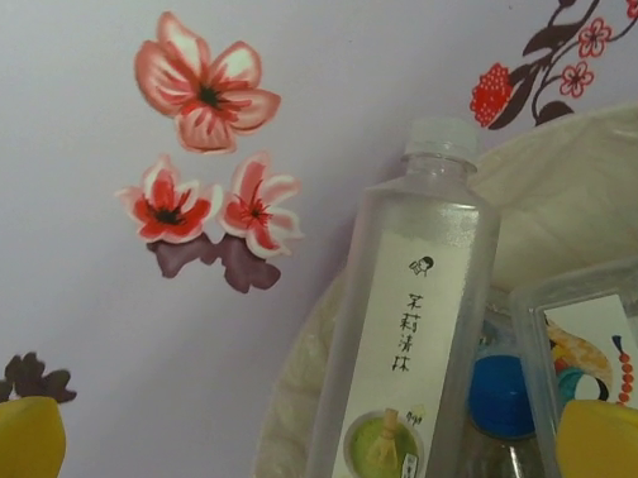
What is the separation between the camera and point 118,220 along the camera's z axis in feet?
0.839

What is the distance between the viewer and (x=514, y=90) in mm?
283

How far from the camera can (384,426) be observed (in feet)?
0.603

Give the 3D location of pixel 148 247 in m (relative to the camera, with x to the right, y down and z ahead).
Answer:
(-0.092, 0.004, 0.265)

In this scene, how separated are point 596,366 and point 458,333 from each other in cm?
4.5

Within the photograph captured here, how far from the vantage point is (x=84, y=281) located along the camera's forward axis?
0.264m

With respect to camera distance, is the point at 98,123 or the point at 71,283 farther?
the point at 71,283

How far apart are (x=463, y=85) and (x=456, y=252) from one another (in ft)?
0.429

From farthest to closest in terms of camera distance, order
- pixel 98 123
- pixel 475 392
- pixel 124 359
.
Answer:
1. pixel 124 359
2. pixel 98 123
3. pixel 475 392

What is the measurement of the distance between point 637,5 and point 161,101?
0.869ft

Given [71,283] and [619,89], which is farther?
[619,89]

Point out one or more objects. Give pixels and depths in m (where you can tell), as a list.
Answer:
- blue-capped bottle (504, 402): 0.198 m
- clear white-capped bottle (410, 352)

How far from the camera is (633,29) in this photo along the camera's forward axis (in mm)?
285

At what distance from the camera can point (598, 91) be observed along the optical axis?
0.296 m

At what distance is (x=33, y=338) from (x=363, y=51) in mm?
236

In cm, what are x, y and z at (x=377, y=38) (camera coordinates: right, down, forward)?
(3.0, -10.2, 25.3)

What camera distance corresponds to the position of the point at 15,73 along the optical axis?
21.8 centimetres

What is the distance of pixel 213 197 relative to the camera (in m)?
0.264
